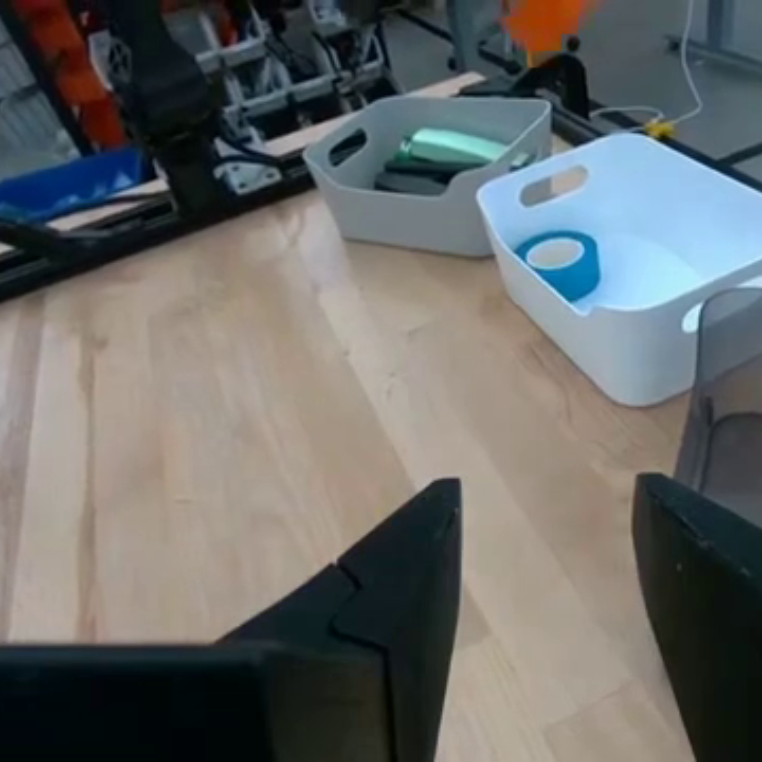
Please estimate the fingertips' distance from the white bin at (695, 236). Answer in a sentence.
The white bin at (695, 236) is 427 mm away.
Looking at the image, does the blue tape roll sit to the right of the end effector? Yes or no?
yes
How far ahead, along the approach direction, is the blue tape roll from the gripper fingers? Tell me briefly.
The blue tape roll: 413 mm.
